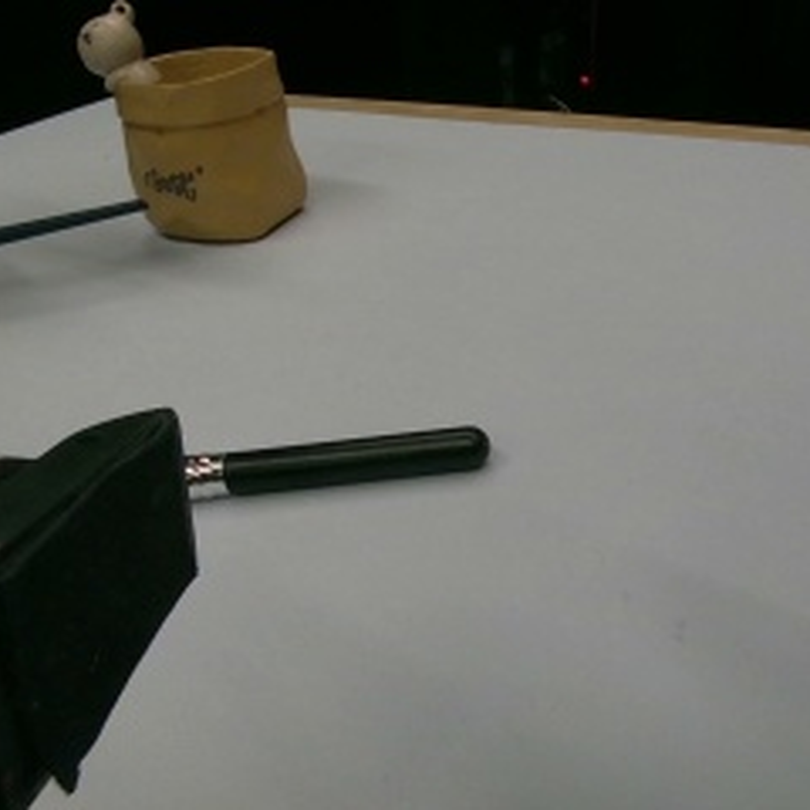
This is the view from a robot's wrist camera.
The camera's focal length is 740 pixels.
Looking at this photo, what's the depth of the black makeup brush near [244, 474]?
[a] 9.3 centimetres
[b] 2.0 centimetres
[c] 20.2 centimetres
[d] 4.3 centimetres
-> [c] 20.2 centimetres
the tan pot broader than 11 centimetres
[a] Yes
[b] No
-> [b] No
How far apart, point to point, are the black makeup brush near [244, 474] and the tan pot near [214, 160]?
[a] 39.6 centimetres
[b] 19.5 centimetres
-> [b] 19.5 centimetres
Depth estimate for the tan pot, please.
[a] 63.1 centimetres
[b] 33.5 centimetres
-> [b] 33.5 centimetres
